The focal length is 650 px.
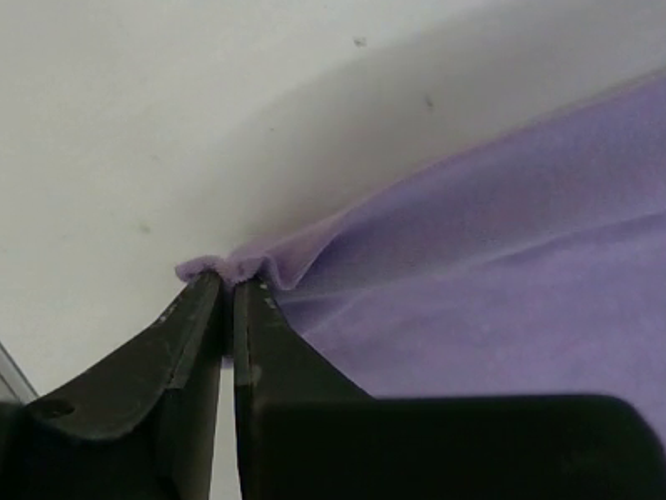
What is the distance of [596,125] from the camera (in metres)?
0.168

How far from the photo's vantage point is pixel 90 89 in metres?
0.202

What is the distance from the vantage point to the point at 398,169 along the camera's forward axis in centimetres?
18.6

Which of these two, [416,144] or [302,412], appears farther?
[416,144]

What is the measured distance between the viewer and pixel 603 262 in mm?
187

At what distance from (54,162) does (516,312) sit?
16.0 cm

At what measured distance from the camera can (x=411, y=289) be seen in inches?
7.76

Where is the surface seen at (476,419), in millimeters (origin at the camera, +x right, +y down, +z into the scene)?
(7, 9, 35)

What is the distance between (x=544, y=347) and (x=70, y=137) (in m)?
0.165

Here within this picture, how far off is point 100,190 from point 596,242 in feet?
0.509

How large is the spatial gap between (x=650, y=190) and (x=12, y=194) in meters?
0.206

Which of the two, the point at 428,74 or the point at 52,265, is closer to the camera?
the point at 428,74

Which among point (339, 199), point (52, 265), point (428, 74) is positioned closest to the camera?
point (428, 74)

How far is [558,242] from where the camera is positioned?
18.6 centimetres

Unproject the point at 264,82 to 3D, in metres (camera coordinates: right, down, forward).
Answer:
(-0.020, -0.049, 0.186)

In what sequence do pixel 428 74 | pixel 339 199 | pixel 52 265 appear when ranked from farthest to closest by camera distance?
pixel 52 265 > pixel 339 199 > pixel 428 74

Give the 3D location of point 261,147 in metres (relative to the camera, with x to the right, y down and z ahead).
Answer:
(-0.022, -0.031, 0.195)

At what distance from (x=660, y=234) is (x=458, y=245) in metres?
0.051

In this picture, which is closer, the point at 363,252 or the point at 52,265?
the point at 363,252

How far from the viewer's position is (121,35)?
0.191 m

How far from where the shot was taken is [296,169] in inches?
7.66

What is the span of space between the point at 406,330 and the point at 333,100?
0.242ft

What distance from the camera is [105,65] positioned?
0.647ft
